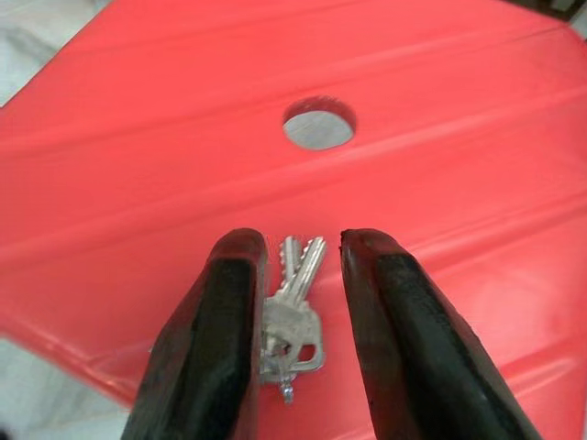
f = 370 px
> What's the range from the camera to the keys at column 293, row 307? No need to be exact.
The camera is 108 mm from the keys at column 293, row 307.
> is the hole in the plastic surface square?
no, it's round
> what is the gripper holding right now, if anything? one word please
nothing
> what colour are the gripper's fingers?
black
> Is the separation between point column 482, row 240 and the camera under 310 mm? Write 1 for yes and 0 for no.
1
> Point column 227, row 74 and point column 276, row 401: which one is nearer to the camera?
Point column 276, row 401 is in front.
